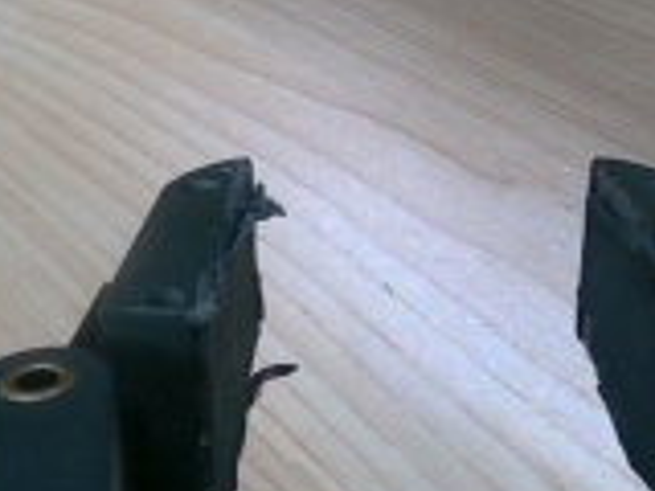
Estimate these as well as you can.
Input: camera to pixel <378, 456> distance pls
Use mm.
Output: Depth: 172 mm.
Input: Is the distance from the camera to pixel <296, 2> smaller than the distance from the camera to pixel <476, 423>?
Output: no
Input: Please determine how far apart pixel <296, 2> and pixel <14, 6> are. Use mm.
Output: Estimated: 90 mm.
Input: Tell me the distance between pixel <378, 456> and pixel <526, 460>. Use mm.
Output: My estimate is 28 mm.
Input: Depth ordering question: pixel <14, 6> in front of pixel <526, 460> relative to the camera?
Output: no
Input: What's the depth to pixel <497, 251>? Use mm.
Output: Somewhere near 183 mm.
Input: How much distance separates the camera from pixel <493, 157>? Use mm.
Output: Somewhere near 193 mm.
Input: What's the length of the vector from pixel <493, 157> to pixel <476, 423>? Use mm.
Output: Somewhere around 59 mm.
